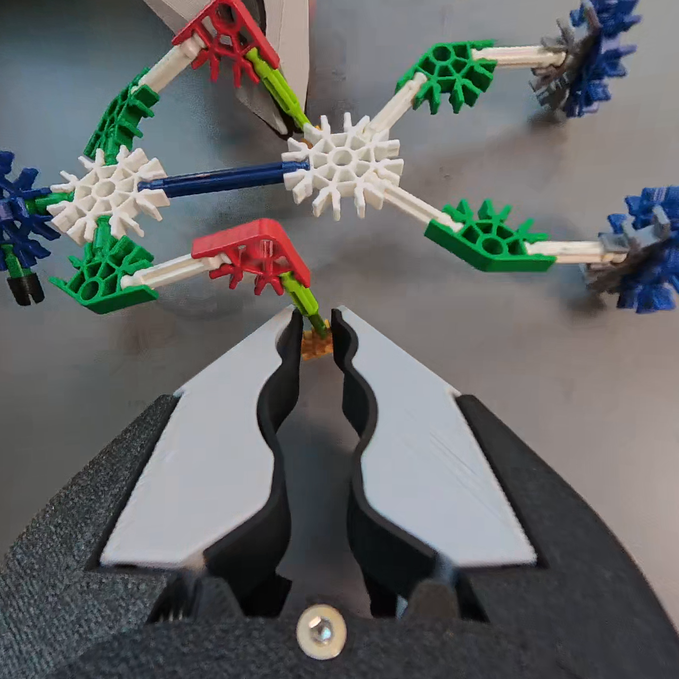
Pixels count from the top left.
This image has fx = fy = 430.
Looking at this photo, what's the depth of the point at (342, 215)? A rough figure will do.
Roughly 0.18 m.
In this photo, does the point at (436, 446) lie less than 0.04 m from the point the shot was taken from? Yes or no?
No.
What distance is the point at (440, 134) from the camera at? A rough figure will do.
Roughly 0.18 m.
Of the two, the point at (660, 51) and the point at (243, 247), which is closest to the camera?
The point at (243, 247).
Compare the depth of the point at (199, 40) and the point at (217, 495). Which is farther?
The point at (199, 40).
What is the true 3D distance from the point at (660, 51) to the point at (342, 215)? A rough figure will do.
Roughly 0.14 m.
